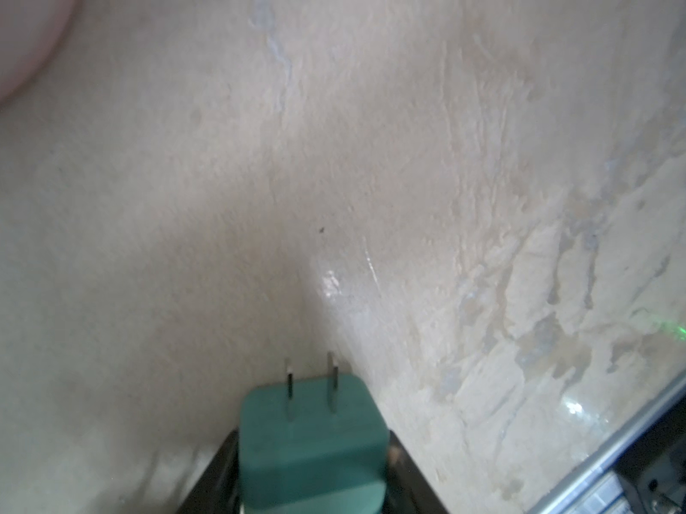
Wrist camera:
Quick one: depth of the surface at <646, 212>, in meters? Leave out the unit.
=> 0.134
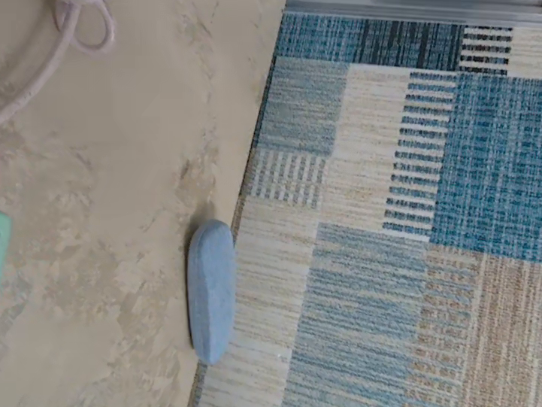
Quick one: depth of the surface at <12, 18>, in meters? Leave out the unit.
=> 0.308
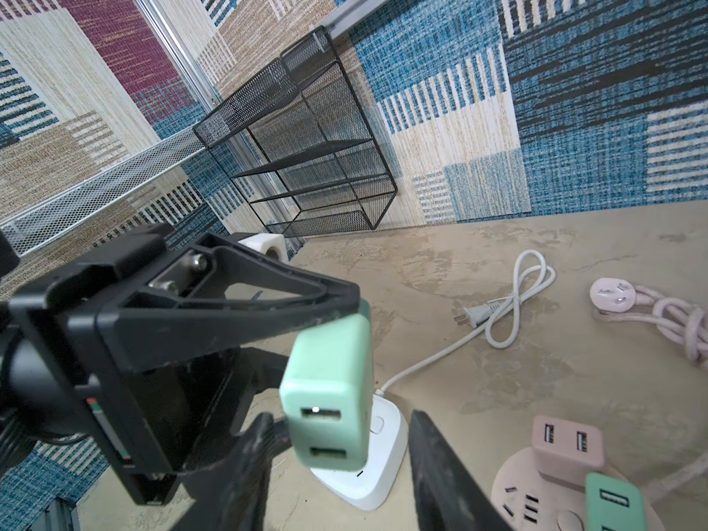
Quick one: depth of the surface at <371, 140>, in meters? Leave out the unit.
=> 0.593
